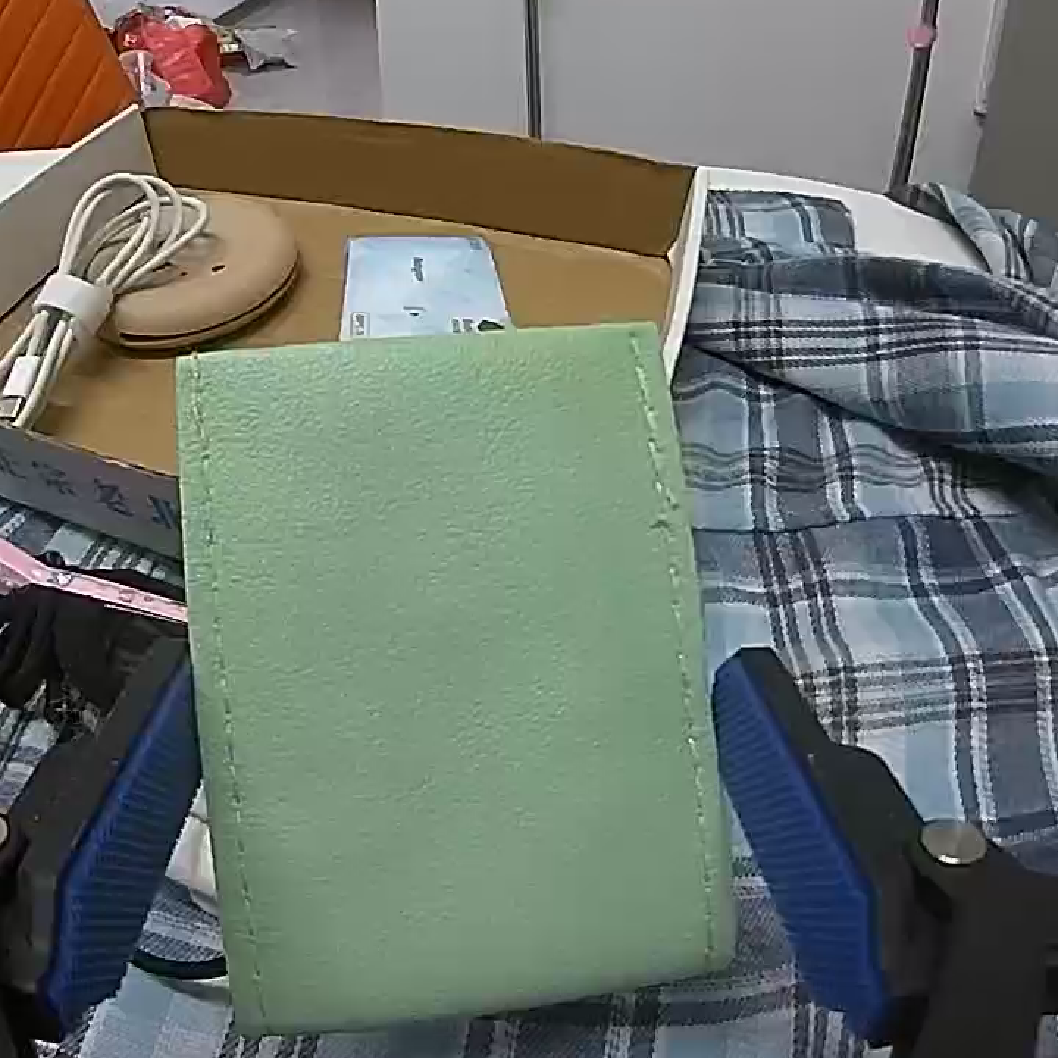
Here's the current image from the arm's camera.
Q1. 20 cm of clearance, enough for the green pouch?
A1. Yes.

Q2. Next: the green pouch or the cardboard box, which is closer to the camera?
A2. The green pouch.

